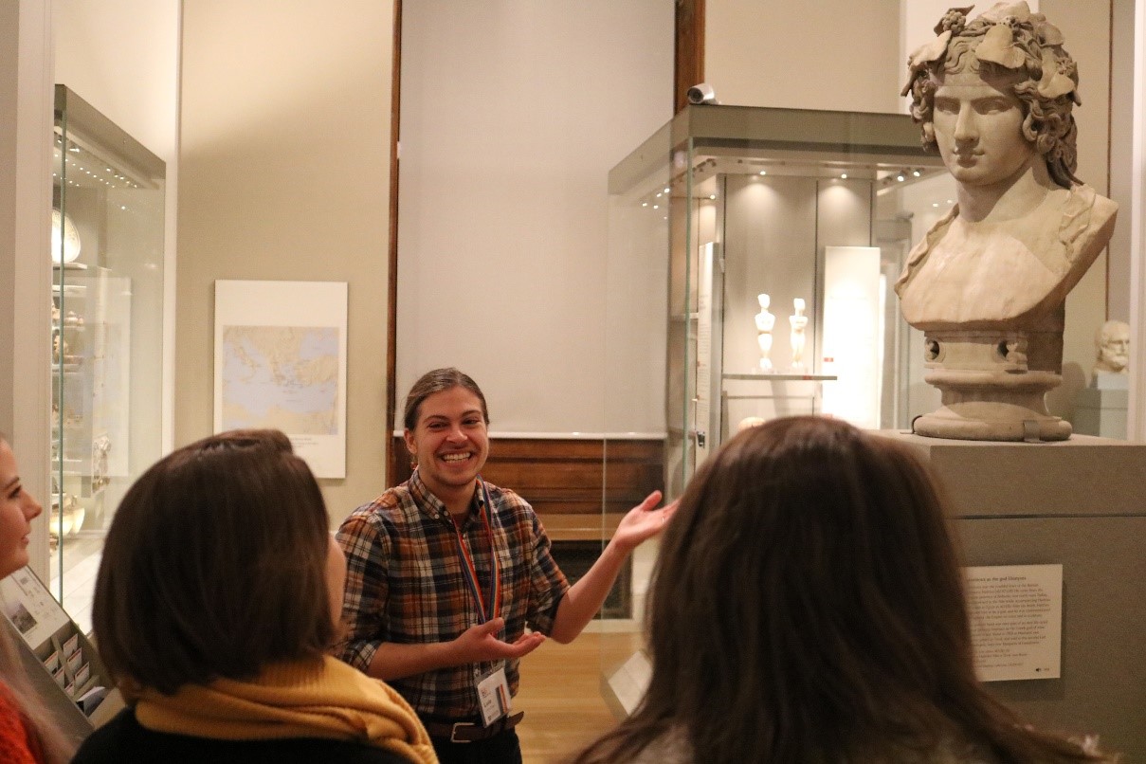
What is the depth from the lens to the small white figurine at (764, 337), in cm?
452.7
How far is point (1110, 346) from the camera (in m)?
5.535
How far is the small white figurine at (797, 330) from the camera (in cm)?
459.0
